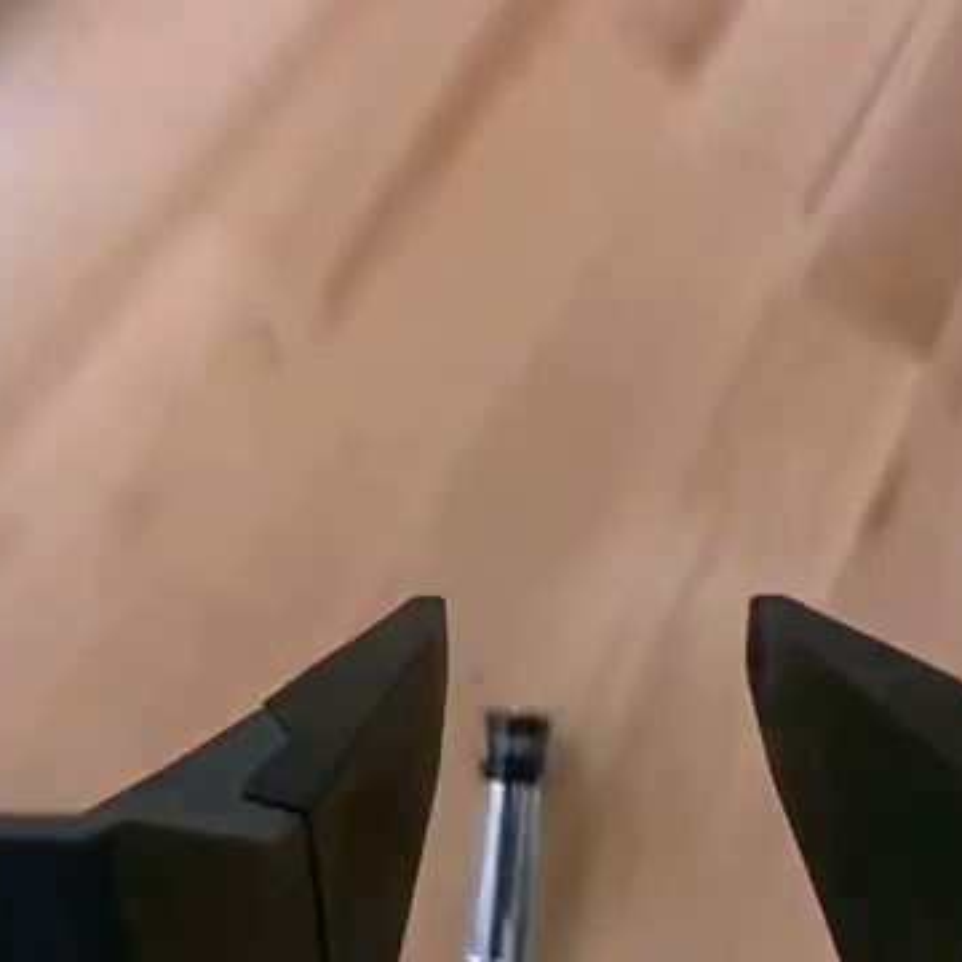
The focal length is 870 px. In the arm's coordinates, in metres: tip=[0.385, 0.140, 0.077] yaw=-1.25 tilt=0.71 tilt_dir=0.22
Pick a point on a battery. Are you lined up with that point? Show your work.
Battery: at (506, 829)
Spot straight below the gripper: (548, 711)
Error right in the image ≈ -0.009 m
Error up in the image ≈ -0.024 m
Image right, in the arm's axes = (cos(yaw), sin(yaw)) = (cos(-1.25), sin(-1.25)) = (0.315, -0.949)
Image up, in the arm's axes = (-sin(yaw), cos(yaw)) = (0.949, 0.315)
Move = error right * image right + error up * image up = -0.009 * (0.315, -0.949) + (-0.024) * (0.949, 0.315) = (-0.026, 0.001) m
New position = tip + move = (0.385, 0.140) + (-0.026, 0.001) = (0.359, 0.141) m
Length of the move = sqrt((-0.026)^2 + 0.001^2) = 0.026 m
Lined up (within 0.02 m)? 0.026 >= 0.02, so no
